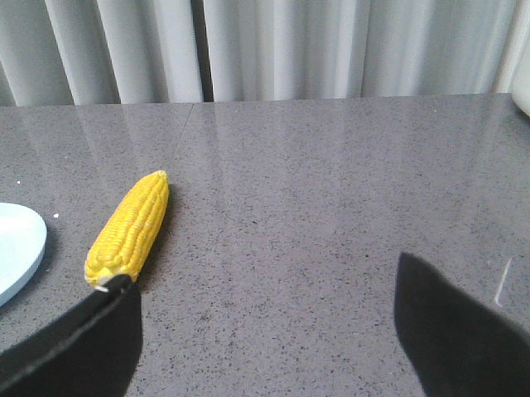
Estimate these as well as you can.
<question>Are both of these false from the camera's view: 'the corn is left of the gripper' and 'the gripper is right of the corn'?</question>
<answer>No.</answer>
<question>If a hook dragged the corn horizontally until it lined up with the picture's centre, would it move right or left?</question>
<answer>Right.</answer>
